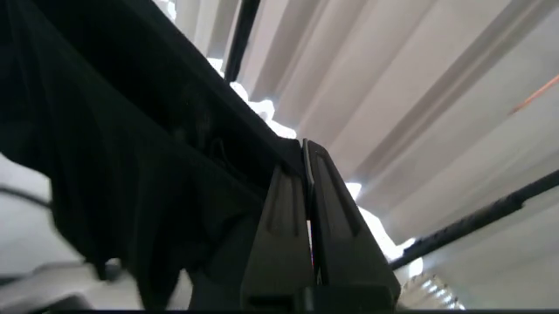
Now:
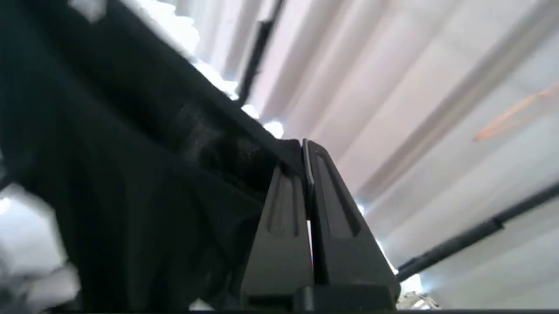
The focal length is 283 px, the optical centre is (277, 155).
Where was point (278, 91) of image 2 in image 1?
[268, 67]
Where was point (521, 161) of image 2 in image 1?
[527, 134]
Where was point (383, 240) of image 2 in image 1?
[381, 218]
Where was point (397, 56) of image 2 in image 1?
[397, 24]
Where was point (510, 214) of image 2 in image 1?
[533, 191]
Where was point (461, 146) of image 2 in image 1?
[464, 120]
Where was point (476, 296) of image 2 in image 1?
[475, 272]
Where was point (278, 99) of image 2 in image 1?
[268, 77]
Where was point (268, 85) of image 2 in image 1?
[257, 62]
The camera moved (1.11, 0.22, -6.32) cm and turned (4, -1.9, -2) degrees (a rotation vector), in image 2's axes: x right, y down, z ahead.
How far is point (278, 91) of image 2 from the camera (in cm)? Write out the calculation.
In image 1: (268, 67)
Lens distortion: small
With the camera's turn undone = (268, 67) rotated by (-4, 1.9, 2) degrees = (280, 88)
Parallax in y = 88 - 91 = -3 px, too small to triangulate
Estimated depth: about 144.8 cm
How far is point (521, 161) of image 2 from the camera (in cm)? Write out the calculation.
In image 1: (527, 134)
Lens distortion: too large to triangulate
Estimated depth: about 85.0 cm
